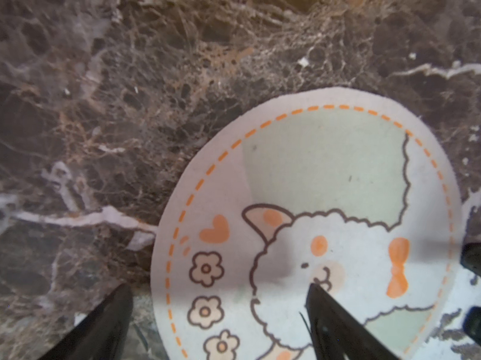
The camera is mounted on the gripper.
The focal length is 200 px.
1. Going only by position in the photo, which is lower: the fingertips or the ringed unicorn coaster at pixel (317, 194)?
The fingertips.
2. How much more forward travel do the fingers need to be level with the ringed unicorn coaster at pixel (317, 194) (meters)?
0.023 m.
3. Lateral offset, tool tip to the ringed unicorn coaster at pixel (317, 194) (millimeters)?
48 mm to the right.
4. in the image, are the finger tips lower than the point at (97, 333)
No.
